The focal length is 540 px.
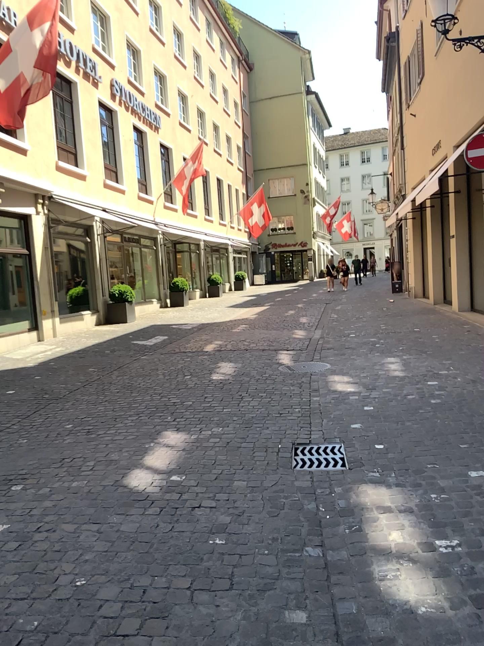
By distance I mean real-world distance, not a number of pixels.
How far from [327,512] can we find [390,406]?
83.9 inches

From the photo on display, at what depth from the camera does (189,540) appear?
2.68m

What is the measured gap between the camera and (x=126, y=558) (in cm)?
254

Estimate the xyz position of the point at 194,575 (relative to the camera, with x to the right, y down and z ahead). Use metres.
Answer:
(-0.21, 1.12, 2.37)

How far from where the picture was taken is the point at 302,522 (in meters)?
2.84

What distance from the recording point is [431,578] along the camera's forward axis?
225cm

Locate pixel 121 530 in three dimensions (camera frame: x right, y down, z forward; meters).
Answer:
(-0.64, 1.09, 2.82)

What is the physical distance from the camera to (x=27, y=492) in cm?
342

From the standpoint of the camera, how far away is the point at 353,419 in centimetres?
464

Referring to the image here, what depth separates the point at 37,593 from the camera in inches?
89.8

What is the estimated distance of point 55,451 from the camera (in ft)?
13.7

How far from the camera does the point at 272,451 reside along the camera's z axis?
3967 mm

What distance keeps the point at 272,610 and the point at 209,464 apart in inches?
66.2

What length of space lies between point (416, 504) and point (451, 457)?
2.63 ft

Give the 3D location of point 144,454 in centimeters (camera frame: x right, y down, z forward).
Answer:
(-74, 99, 401)
